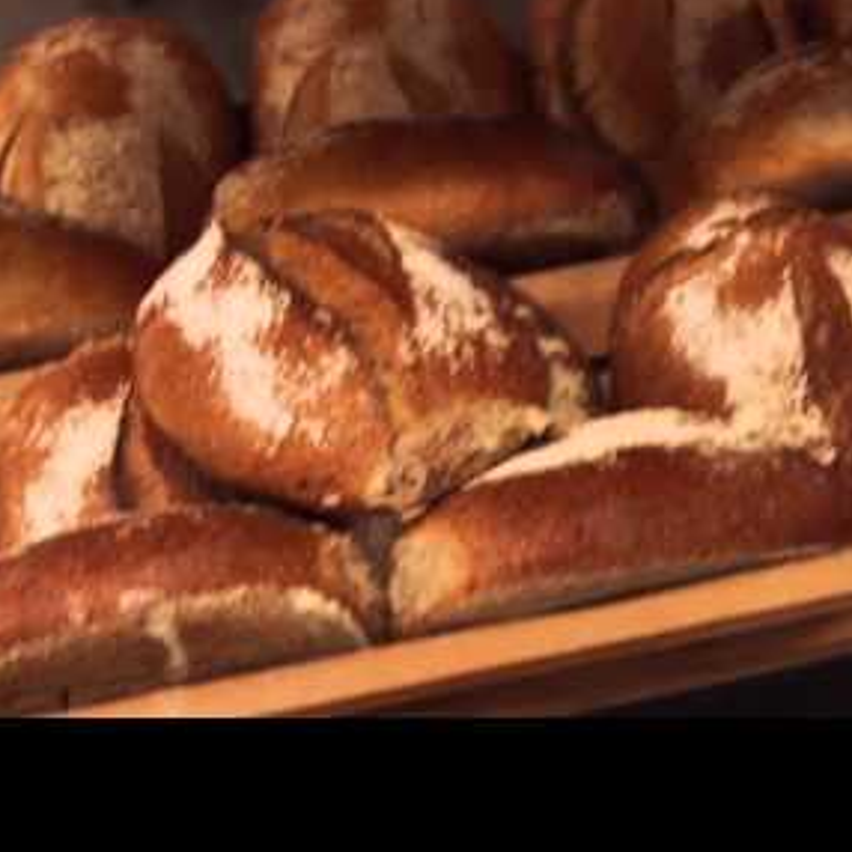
Estimate the camera's range to the round bread loaf seen at (350, 367).
a: 0.61 metres
b: 1.29 metres
Answer: b
Estimate the camera's range to the point at (558, 248).
a: 1.52 metres
b: 0.86 metres
c: 2.70 metres
Answer: a
Estimate the camera's range to the point at (540, 90).
a: 0.88 metres
b: 3.18 metres
c: 1.68 metres
Answer: c
